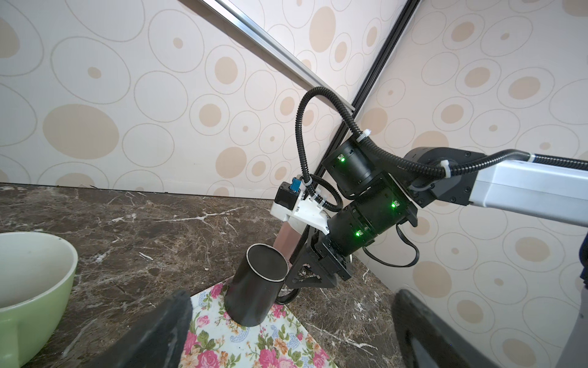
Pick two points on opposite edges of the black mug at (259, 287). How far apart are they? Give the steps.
Actual size ≈ 7.6 cm
Opposite edges: (234, 275), (277, 296)
Apparent size = √((277 - 234)² + (296 - 275)²) = 48 px
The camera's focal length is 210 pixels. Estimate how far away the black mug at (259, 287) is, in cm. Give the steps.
Depth = focal length · actual size / apparent size = 210 · 7.6 / 48 = 33.2 cm
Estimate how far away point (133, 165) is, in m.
0.49
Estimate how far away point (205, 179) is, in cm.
62.7
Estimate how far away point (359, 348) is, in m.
0.41
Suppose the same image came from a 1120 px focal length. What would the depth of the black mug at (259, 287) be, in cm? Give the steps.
Depth = focal length · actual size / apparent size = 1120 · 7.6 / 48 = 177.3 cm
